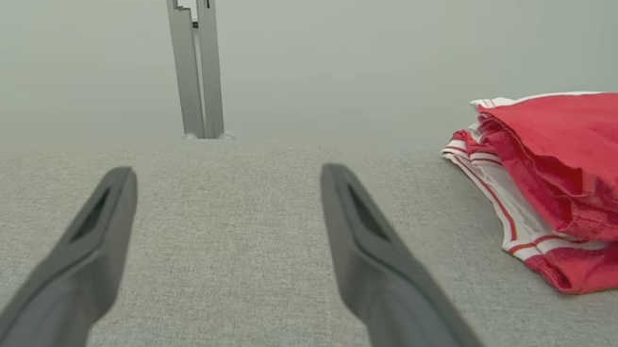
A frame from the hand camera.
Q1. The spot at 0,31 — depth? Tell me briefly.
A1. From where the picture was taken, the spot at 0,31 is about 73.7 cm away.

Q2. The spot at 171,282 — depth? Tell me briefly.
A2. From where the picture was taken, the spot at 171,282 is about 30.3 cm away.

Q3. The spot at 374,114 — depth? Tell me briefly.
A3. From where the picture was taken, the spot at 374,114 is about 83.3 cm away.

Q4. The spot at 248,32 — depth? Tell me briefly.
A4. From where the picture was taken, the spot at 248,32 is about 75.5 cm away.

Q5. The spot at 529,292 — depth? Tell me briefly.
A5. From where the picture was taken, the spot at 529,292 is about 31.9 cm away.

